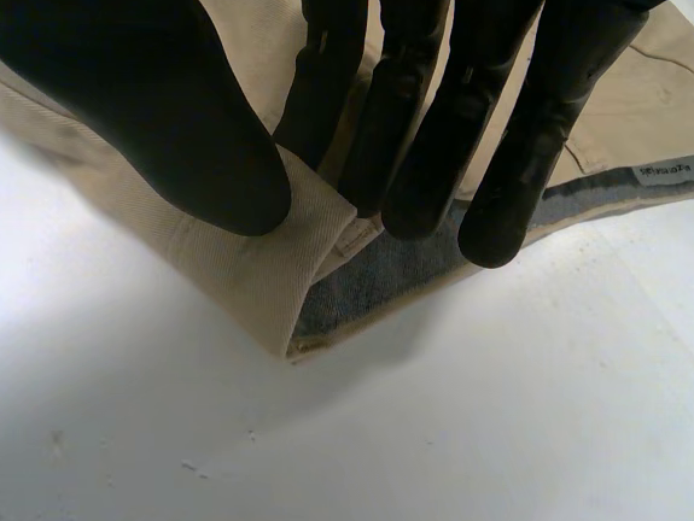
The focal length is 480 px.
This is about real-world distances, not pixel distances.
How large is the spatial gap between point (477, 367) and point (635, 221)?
0.135m

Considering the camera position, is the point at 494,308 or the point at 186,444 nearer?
the point at 186,444

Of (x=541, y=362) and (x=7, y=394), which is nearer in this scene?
(x=7, y=394)

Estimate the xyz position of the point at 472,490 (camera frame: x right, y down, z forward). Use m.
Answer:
(0.037, 0.068, 0.141)

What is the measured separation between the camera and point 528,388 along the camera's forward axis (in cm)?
16.4

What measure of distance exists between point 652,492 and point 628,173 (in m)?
0.164

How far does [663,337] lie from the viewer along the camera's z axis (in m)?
0.202

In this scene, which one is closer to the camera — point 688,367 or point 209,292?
point 209,292

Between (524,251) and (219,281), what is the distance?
4.98 inches

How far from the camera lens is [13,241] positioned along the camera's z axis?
126mm

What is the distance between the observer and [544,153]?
0.116 m

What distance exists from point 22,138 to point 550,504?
0.641 ft

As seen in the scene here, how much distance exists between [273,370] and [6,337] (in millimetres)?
67

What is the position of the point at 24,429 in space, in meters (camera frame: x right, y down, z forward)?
(-0.075, 0.040, 0.110)

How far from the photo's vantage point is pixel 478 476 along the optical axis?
5.65 inches

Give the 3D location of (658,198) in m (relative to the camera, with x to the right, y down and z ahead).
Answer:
(0.165, -0.033, 0.251)

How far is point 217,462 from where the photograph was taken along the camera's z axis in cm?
12.0

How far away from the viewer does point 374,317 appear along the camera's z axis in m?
0.156

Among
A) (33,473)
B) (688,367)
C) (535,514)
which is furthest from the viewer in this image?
(688,367)

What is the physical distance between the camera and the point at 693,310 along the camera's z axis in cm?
21.8

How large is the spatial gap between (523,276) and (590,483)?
0.247ft

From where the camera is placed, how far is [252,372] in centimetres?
13.3

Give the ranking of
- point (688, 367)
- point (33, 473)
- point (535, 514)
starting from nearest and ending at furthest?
1. point (33, 473)
2. point (535, 514)
3. point (688, 367)
